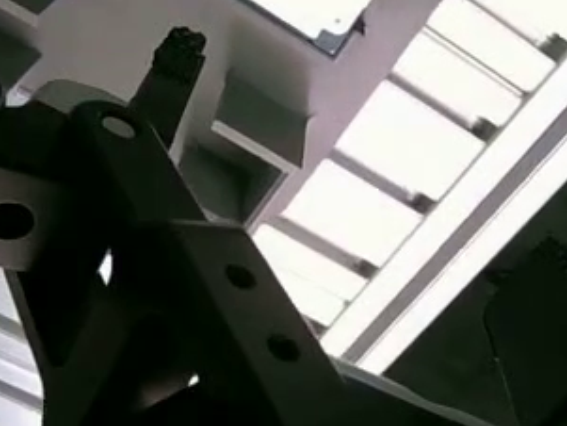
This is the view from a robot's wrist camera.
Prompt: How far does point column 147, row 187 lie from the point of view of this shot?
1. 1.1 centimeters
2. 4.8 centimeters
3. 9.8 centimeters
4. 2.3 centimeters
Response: 3.

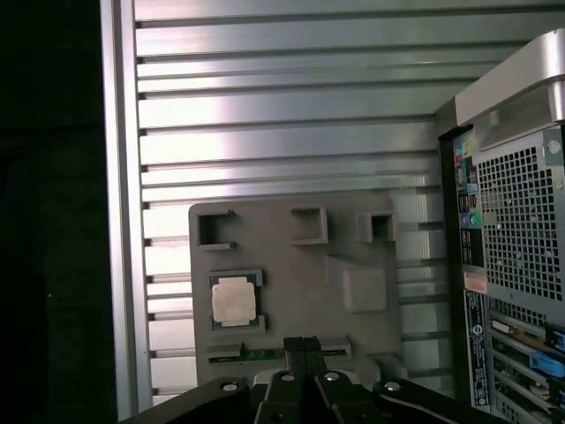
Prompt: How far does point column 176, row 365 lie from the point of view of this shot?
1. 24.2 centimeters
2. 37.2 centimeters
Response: 2.

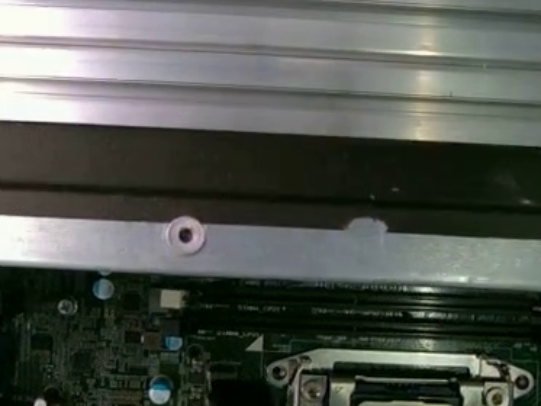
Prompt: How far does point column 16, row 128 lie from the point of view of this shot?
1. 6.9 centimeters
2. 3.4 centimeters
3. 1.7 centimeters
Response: 1.

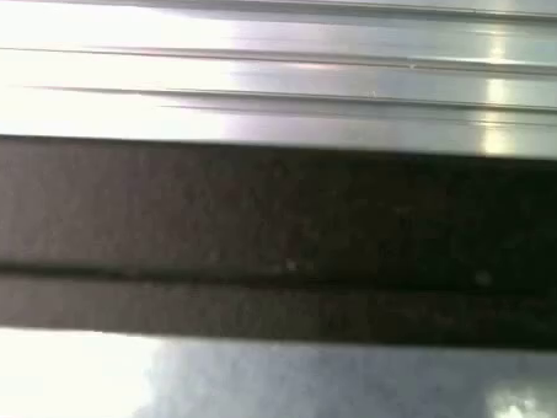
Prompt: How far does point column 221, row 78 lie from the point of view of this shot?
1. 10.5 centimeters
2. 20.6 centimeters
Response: 2.

